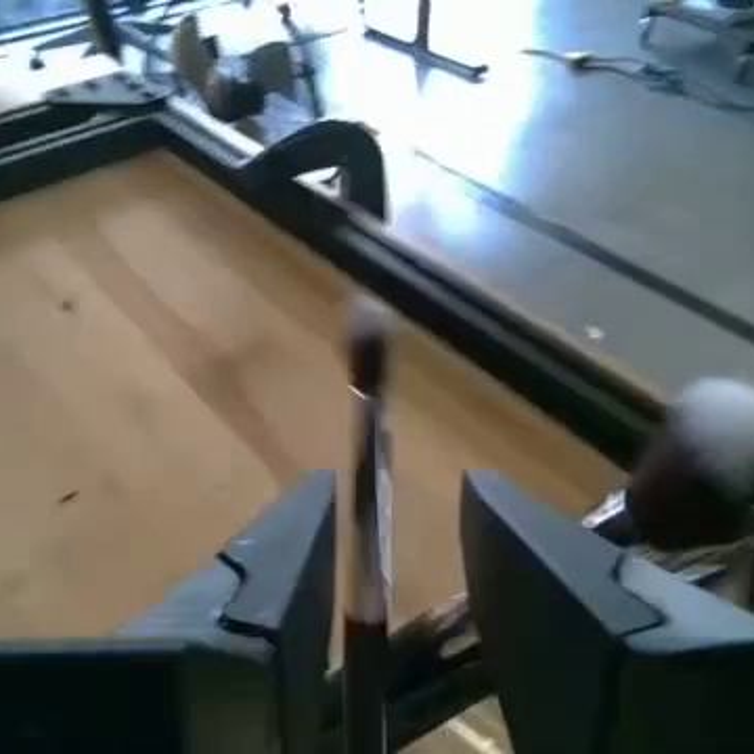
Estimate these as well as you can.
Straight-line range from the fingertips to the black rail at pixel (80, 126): 384 millimetres.
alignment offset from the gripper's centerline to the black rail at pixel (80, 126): 171 millimetres left and 55 millimetres up.
